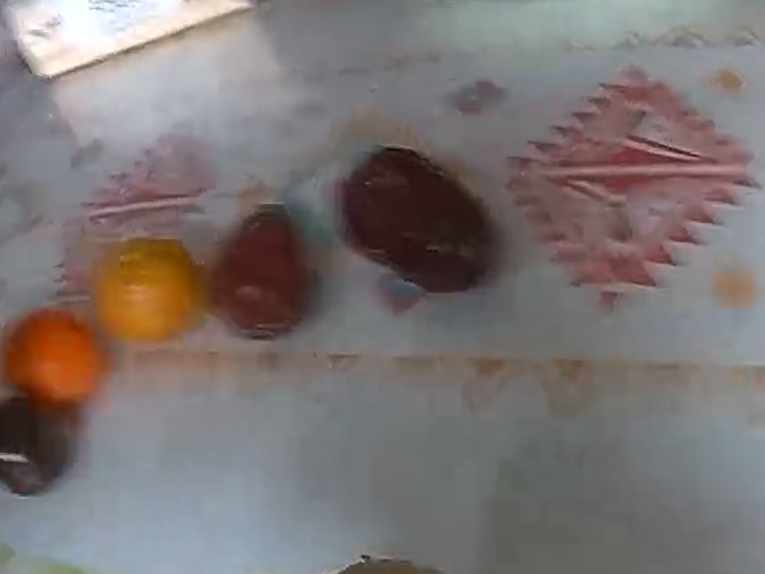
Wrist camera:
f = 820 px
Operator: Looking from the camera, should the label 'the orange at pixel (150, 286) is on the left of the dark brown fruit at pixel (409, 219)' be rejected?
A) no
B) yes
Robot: A)
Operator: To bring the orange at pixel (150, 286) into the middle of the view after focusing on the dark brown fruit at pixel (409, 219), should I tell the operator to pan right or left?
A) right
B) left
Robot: B)
